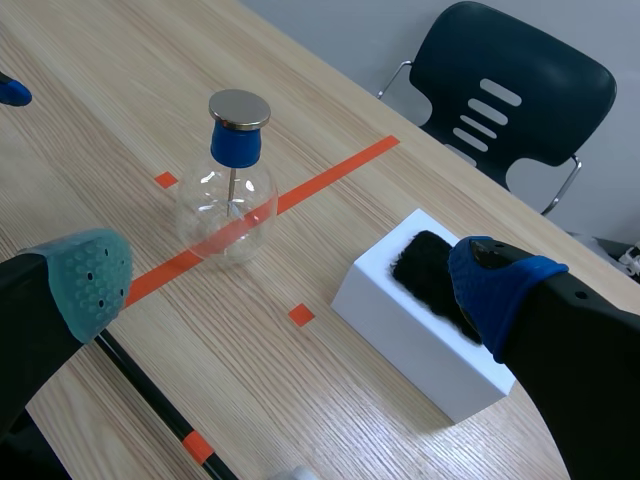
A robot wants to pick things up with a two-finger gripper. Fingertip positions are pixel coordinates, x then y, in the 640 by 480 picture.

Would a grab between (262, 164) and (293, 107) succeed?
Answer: No

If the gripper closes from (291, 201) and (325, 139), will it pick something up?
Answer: No

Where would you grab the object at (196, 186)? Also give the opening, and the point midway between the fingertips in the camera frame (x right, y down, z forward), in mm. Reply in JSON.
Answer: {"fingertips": [[193, 143], [278, 154]], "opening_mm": 66, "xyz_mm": [-72, -71, 312]}

